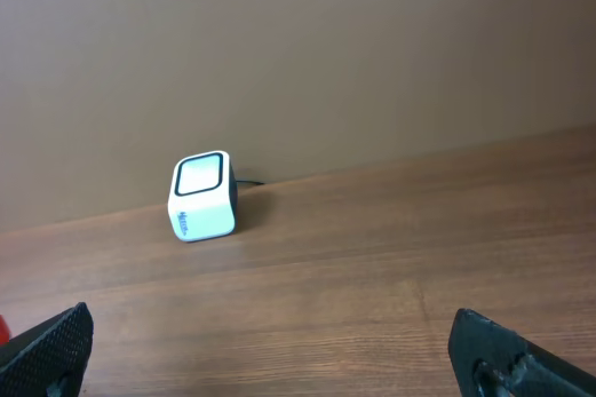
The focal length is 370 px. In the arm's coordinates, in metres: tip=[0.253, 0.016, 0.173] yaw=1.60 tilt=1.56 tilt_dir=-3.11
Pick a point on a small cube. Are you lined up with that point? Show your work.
Small cube: pixel (204, 197)
Spot straight below the gripper: below the picture
Gap right in the picture ≈ -0.126 m
Gap up in the picture ≈ 0.384 m
Picture right, in the arm's axes = (cos(yaw), sin(yaw)) = (cos(1.60), sin(1.60)) = (-0.029, 1.000)
Picture up, in the arm's axes = (-sin(yaw), cos(yaw)) = (-1.000, -0.029)
Move = gap right × picture right + gap up × picture up = -0.126 × (-0.029, 1.000) + 0.384 × (-1.000, -0.029) = (-0.380, -0.137) m
Target = tip + move = (0.253, 0.016) + (-0.380, -0.137) = (-0.127, -0.121) m
Length of the move = √((-0.380)² + (-0.137)²) = 0.404 m
Lined up (within 0.02 m)? 0.404 ≥ 0.02, so no
